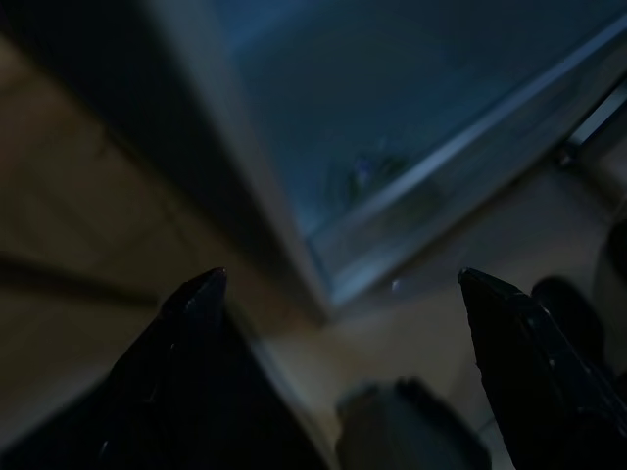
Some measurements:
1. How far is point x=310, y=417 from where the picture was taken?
60.2 centimetres
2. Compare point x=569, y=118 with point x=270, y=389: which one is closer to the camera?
Point x=569, y=118
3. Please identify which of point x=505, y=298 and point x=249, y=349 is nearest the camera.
Point x=505, y=298
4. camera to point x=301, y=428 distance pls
58.8 centimetres
